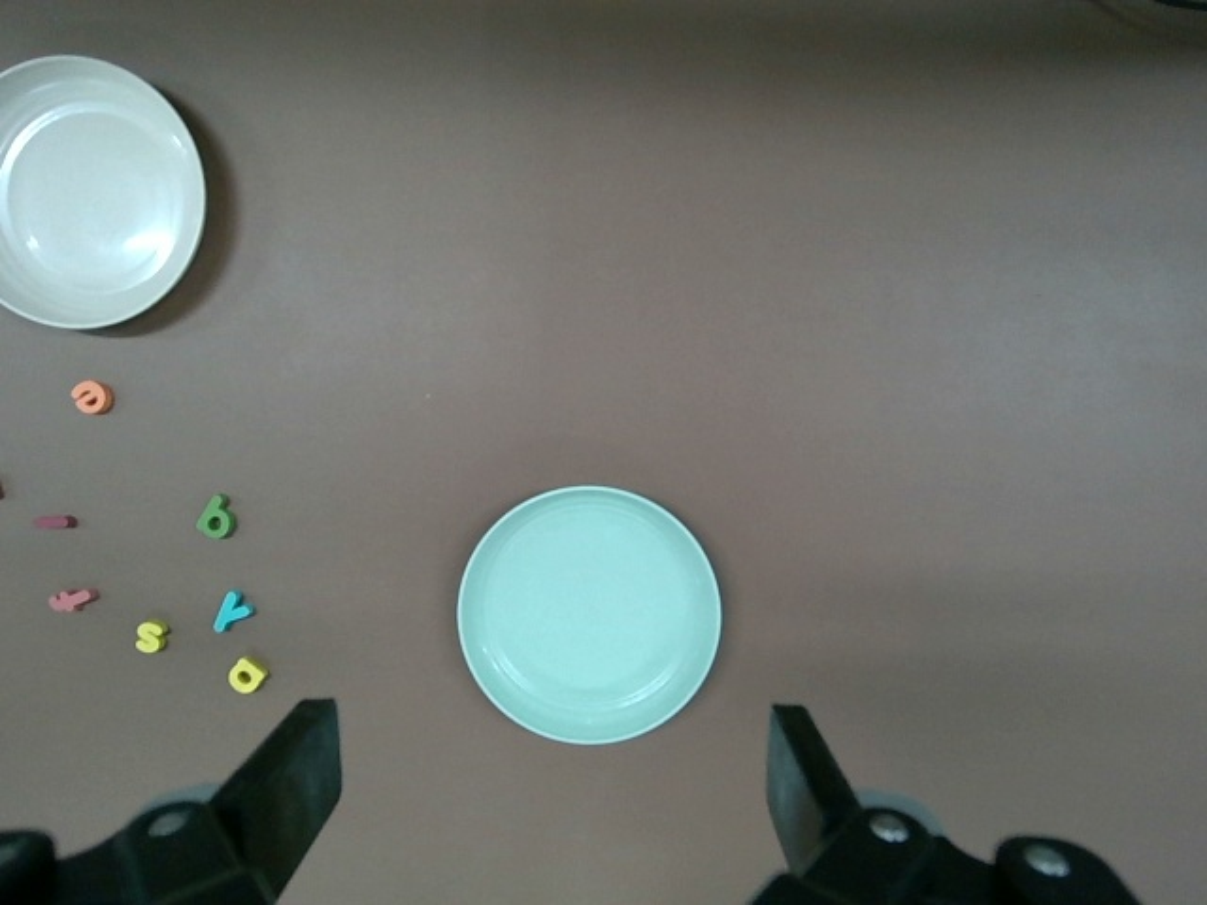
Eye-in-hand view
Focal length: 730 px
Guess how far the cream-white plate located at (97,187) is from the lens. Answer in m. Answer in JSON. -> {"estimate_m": 0.558}
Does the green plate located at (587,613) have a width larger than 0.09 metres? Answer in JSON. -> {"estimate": true}
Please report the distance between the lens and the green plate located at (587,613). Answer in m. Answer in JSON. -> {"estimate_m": 0.566}
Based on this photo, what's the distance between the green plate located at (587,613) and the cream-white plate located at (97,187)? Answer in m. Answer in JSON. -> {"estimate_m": 0.502}
